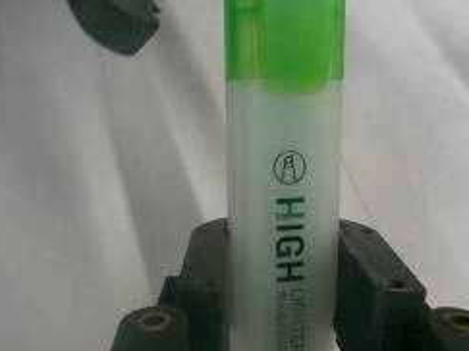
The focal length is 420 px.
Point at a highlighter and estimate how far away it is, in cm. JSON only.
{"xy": [282, 33], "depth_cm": 7.3}
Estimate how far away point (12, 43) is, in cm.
19.5
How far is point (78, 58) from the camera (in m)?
0.196
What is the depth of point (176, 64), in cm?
20.2
